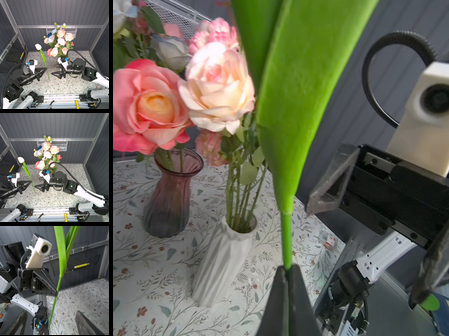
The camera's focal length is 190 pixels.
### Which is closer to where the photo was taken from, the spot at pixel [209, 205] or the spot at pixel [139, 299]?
Of the spot at pixel [209, 205] and the spot at pixel [139, 299], the camera is closer to the spot at pixel [139, 299].

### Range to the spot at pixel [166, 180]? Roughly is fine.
The z-distance from the camera to the spot at pixel [166, 180] is 428mm.

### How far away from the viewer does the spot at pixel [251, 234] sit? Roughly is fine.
The estimated depth of the spot at pixel [251, 234] from the camera is 335mm.

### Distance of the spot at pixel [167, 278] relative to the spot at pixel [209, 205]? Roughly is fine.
The spot at pixel [209, 205] and the spot at pixel [167, 278] are 239mm apart.

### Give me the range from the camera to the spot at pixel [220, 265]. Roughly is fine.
From the lens, the spot at pixel [220, 265] is about 356mm away.

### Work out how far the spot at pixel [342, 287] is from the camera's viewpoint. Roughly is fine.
The spot at pixel [342, 287] lies at roughly 511mm from the camera.

